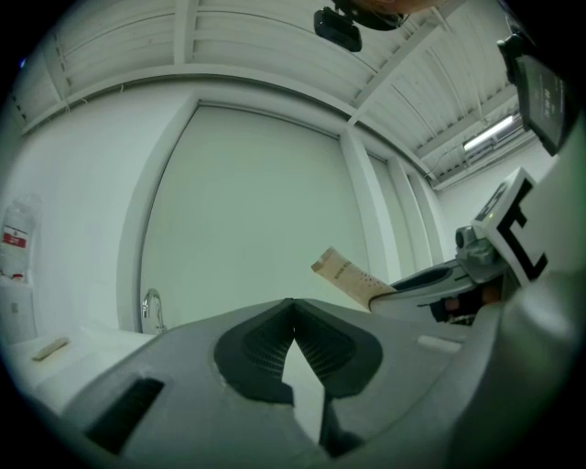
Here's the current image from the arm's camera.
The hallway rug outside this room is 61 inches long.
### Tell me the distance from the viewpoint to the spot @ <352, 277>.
158 millimeters

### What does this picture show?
It shows a wide-angle view from a gripper in a white room, with a second gripper-like device on the right holding a flat tan item.

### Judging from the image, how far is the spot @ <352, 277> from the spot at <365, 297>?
29 millimeters

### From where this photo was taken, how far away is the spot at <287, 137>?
1103 millimeters

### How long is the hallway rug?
61 inches

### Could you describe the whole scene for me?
A gripper with dark ridged pads points toward a white wall with a large pale green-grey panel. On the right, another gripper-like device holds a flat tan item with printing on it, and a clear container with a red and white label is at the far left. Overhead there is a white ceiling with beams and a lit strip light.

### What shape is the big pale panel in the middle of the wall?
Roughly rectangular

